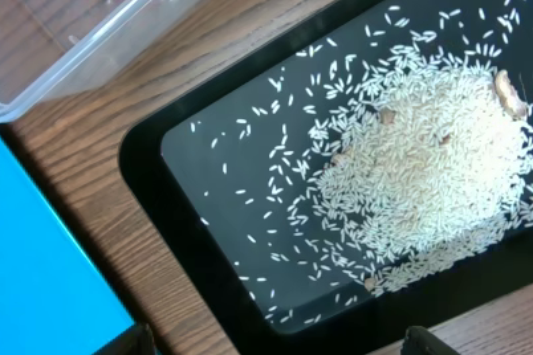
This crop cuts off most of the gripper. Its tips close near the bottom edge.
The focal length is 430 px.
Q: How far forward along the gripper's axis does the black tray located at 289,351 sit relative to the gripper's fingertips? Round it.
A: Around 15 centimeters to go.
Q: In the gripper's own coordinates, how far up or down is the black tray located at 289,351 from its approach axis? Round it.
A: Go 15 centimeters down.
